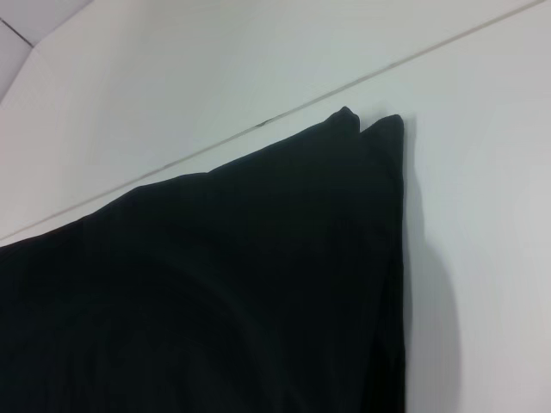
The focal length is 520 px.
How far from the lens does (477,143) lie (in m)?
0.295

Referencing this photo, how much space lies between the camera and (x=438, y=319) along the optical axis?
250 millimetres

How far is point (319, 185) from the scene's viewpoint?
337 millimetres

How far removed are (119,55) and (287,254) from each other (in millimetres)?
565

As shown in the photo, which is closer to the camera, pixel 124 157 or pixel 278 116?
pixel 278 116

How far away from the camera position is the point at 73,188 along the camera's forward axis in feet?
1.940

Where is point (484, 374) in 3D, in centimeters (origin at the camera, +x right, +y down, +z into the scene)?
(8.7, 7.1, 22.4)

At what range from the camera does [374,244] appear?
0.288m

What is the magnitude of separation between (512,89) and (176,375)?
259 mm

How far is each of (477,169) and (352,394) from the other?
0.137 meters

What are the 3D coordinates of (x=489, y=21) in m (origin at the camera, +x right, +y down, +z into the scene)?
(0.137, -0.123, 0.345)

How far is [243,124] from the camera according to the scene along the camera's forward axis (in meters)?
0.454

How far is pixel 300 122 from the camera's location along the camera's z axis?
40.5 cm

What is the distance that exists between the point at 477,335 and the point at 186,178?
0.897ft

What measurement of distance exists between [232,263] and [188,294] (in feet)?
0.119

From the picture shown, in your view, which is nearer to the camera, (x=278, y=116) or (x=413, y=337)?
(x=413, y=337)

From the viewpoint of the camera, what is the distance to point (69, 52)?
937 mm

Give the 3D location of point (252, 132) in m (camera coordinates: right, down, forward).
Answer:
(-0.023, -0.064, 0.437)

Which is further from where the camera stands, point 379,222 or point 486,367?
point 379,222

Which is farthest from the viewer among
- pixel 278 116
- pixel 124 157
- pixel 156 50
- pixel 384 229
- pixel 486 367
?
pixel 156 50

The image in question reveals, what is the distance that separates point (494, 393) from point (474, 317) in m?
0.035

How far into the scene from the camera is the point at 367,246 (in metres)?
0.290

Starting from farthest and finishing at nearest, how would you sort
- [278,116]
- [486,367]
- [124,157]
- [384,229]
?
1. [124,157]
2. [278,116]
3. [384,229]
4. [486,367]
